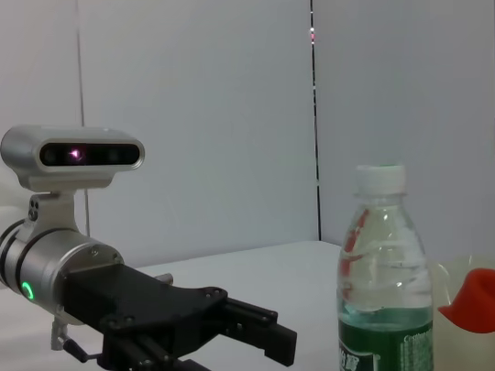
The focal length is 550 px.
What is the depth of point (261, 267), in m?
0.832
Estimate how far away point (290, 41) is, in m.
0.978
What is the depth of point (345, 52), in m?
0.918
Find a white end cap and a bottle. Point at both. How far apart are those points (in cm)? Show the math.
White end cap: at (375, 180), depth ≈ 34.1 cm
Bottle: at (385, 311), depth ≈ 32.9 cm
Difference across the image ≈ 7.7 cm
Depth difference = 34.1 − 32.9 = 1.2 cm
Total distance = √(difference across the image² + depth difference²) = √(7.7² + 1.2²) = 7.8 cm
